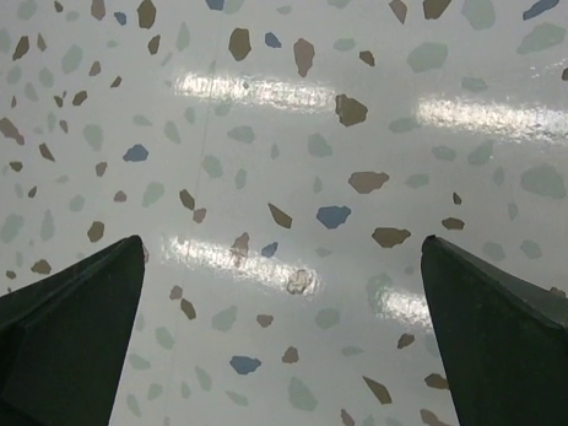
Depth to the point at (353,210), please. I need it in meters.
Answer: 0.255 meters, roughly.
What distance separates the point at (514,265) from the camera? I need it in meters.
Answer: The point at (514,265) sits about 0.227 meters away.
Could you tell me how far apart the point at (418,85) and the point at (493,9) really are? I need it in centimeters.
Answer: They're about 4.9 centimeters apart.
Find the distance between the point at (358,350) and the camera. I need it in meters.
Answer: That's 0.258 meters.
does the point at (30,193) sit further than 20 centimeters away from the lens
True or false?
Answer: True.
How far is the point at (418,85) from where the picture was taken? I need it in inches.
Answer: Depth: 9.4 inches.
